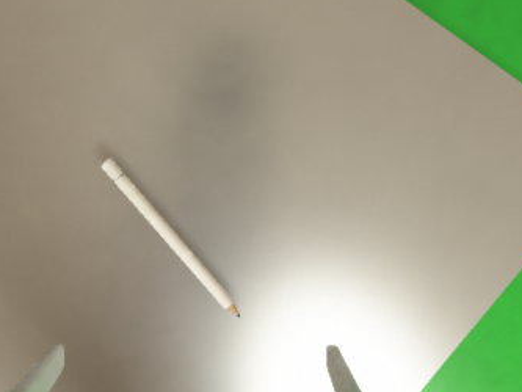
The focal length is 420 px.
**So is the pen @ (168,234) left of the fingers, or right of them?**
left

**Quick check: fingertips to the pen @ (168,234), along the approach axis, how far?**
145 millimetres

